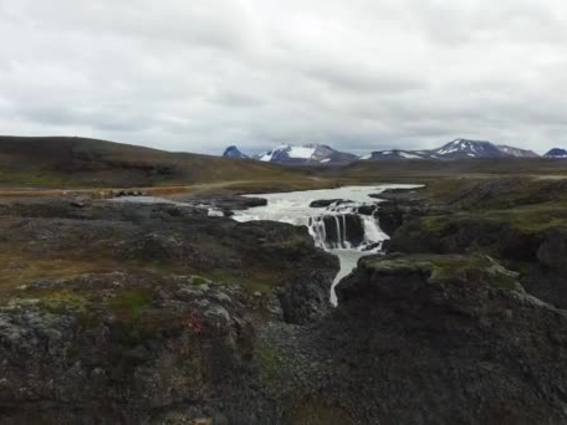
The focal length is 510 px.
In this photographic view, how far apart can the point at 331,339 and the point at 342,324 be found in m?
1.22

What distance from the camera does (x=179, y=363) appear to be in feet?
68.9

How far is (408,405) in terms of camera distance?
22.8 meters

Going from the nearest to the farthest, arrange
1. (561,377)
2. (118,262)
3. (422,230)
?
(561,377) < (118,262) < (422,230)

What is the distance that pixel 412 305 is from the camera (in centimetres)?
2584

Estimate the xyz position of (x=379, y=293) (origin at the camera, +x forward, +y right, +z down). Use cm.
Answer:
(2727, 520, 440)

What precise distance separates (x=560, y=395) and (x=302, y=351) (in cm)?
1225

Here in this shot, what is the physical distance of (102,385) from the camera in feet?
65.2

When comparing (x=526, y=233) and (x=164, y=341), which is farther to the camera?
(x=526, y=233)

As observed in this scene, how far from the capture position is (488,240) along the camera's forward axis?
4992cm

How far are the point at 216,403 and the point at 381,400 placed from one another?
741cm

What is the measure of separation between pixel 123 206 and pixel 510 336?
63.5 m

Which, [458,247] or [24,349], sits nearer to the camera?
[24,349]

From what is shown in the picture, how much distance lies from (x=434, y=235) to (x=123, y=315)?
4321 centimetres

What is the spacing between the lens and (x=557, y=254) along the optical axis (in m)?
40.1

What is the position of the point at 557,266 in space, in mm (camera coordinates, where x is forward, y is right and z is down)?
(39869, 21757, 4299)

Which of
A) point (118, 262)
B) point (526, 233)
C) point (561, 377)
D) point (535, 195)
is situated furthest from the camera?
point (535, 195)

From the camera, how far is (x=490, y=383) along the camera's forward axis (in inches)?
913

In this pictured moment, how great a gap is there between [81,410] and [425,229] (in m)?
47.8

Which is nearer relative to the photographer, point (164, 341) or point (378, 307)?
point (164, 341)

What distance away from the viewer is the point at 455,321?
2446cm

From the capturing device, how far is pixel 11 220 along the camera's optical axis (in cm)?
5440

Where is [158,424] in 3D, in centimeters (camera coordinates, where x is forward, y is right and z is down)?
(1976, -486, 824)
